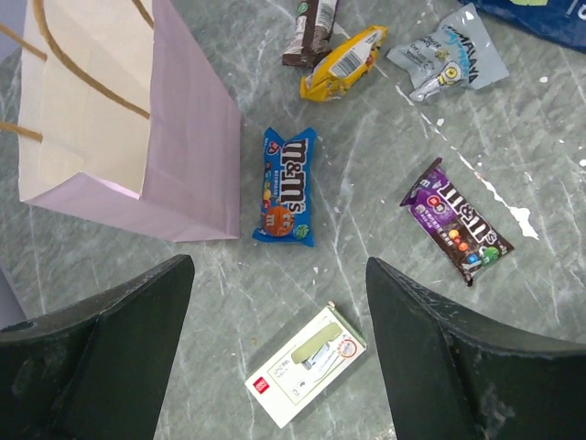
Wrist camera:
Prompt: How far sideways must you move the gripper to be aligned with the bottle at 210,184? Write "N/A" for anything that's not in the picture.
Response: N/A

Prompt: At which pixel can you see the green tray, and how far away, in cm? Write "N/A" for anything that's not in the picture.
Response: N/A

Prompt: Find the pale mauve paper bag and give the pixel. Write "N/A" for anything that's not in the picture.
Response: 189,137

